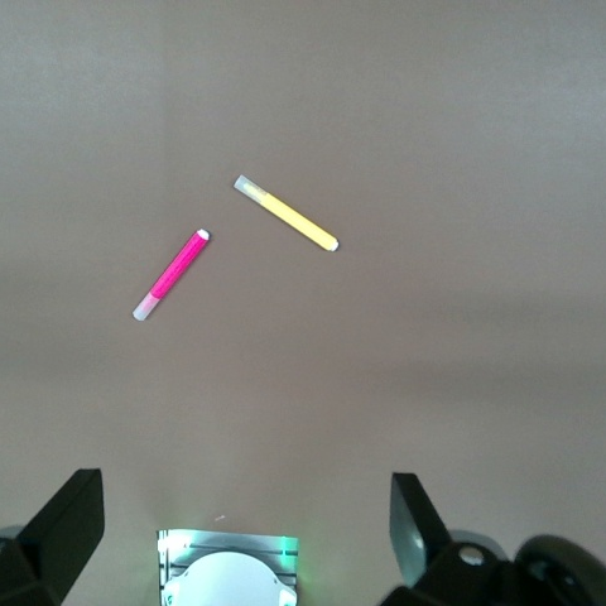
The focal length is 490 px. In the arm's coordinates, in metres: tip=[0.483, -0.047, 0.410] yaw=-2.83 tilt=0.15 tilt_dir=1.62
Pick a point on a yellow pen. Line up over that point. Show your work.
Yellow pen: pixel (245, 186)
Spot straight below the gripper: (284, 263)
Gap right in the image: about -0.042 m
Gap up in the image: about 0.088 m
Image right, in the arm's axes = (cos(yaw), sin(yaw)) = (cos(-2.83), sin(-2.83)) = (-0.952, -0.307)
Image up, in the arm's axes = (-sin(yaw), cos(yaw)) = (0.307, -0.952)
Move = gap right * image right + gap up * image up = -0.042 * (-0.952, -0.307) + 0.088 * (0.307, -0.952) = (0.067, -0.071) m
Goal = tip + move = (0.483, -0.047) + (0.067, -0.071) = (0.550, -0.118) m
Distance to move = sqrt(0.067^2 + (-0.071)^2) = 0.098 m
Lined up before the move (within 0.02 m)? 0.098 >= 0.02, so no
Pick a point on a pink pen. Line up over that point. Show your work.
Pink pen: pixel (200, 239)
Spot straight below the gripper: (284, 263)
Gap right in the image: about -0.096 m
Gap up in the image: about 0.029 m
Image right, in the arm's axes = (cos(yaw), sin(yaw)) = (cos(-2.83), sin(-2.83)) = (-0.952, -0.307)
Image up, in the arm's axes = (-sin(yaw), cos(yaw)) = (0.307, -0.952)
Move = gap right * image right + gap up * image up = -0.096 * (-0.952, -0.307) + 0.029 * (0.307, -0.952) = (0.100, 0.002) m
Goal = tip + move = (0.483, -0.047) + (0.100, 0.002) = (0.583, -0.045) m
Distance to move = sqrt(0.100^2 + 0.002^2) = 0.100 m
Lined up before the move (within 0.02 m)? 0.100 >= 0.02, so no
